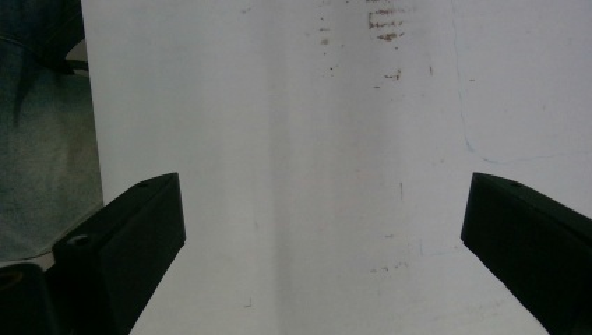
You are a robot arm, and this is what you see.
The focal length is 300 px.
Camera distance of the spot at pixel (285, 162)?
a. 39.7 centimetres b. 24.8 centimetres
b. 24.8 centimetres
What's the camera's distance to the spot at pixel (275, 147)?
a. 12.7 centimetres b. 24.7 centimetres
b. 24.7 centimetres
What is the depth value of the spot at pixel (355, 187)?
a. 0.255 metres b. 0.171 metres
a. 0.255 metres
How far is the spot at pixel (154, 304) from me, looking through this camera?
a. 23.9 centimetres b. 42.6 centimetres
a. 23.9 centimetres
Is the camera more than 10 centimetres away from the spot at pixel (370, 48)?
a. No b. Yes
b. Yes
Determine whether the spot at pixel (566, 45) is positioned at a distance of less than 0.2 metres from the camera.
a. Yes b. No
b. No
